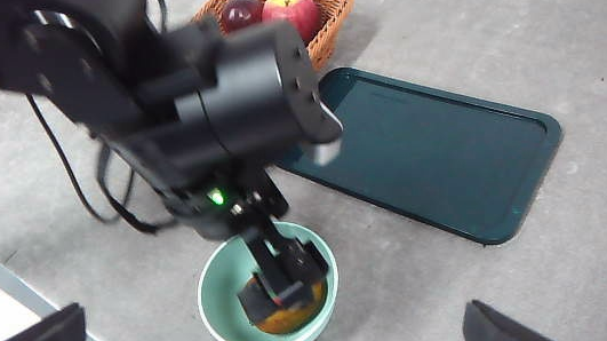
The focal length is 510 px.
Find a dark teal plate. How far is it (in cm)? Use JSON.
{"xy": [425, 150], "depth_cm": 53.5}
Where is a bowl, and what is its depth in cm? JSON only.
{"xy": [225, 311], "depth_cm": 45.0}
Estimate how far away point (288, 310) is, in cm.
41.6
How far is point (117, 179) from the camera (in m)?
0.623
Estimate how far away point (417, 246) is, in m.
0.478
